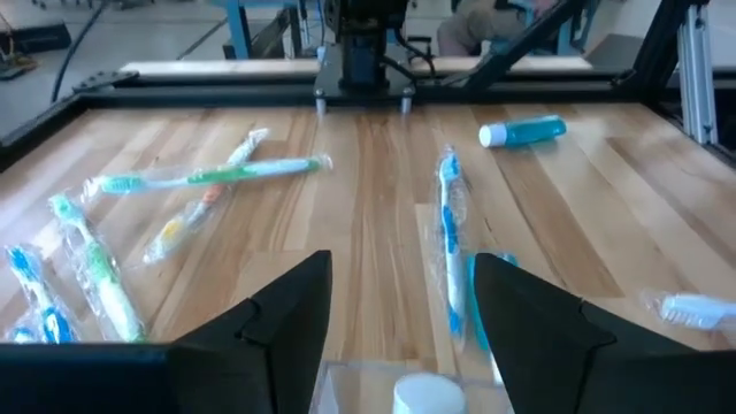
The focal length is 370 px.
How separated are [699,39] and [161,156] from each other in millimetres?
614

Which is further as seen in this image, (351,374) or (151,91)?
(151,91)

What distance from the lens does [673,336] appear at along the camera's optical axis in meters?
0.225

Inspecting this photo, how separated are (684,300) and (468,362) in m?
0.146

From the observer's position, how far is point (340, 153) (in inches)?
15.81

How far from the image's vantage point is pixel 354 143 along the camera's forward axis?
420mm

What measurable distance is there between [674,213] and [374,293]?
0.888 feet

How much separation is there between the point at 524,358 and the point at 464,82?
18.13 inches

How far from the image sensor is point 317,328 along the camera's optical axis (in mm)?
88

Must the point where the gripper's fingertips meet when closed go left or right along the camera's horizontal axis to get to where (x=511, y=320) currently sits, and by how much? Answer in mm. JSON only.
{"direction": "right", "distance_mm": 22}

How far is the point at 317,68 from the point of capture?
0.582 meters

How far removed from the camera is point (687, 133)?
420 mm

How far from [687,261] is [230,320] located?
0.333 m

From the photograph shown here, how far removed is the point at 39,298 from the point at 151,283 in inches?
2.70

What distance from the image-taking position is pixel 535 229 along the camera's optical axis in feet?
0.996

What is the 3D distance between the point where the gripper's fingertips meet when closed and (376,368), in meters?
0.126

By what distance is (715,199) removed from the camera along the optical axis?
12.97 inches

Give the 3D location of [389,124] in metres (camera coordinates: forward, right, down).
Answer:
(0.452, 0.023, -0.104)

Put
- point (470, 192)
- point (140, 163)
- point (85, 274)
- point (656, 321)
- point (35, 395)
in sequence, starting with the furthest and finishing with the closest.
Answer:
1. point (140, 163)
2. point (470, 192)
3. point (85, 274)
4. point (656, 321)
5. point (35, 395)

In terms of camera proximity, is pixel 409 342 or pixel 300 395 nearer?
pixel 300 395

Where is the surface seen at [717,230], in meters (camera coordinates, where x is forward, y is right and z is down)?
(0.298, 0.280, 0.016)

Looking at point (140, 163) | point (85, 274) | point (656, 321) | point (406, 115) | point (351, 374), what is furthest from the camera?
point (406, 115)

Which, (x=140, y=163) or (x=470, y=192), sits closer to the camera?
(x=470, y=192)

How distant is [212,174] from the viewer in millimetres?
351

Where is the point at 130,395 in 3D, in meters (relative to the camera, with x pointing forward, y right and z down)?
(0.036, -0.023, 0.018)

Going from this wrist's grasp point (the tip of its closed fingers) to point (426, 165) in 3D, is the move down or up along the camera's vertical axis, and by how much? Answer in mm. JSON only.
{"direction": "up", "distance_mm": 65}

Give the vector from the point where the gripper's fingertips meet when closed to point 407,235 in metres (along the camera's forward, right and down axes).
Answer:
(0.191, 0.020, 0.001)
